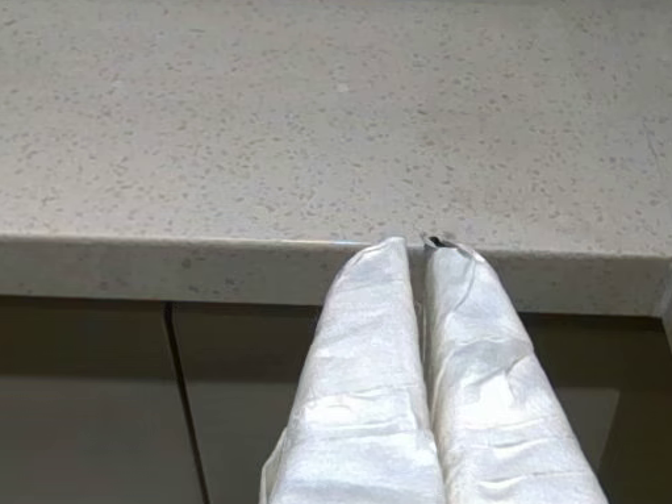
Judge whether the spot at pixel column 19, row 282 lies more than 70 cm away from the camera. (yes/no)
No
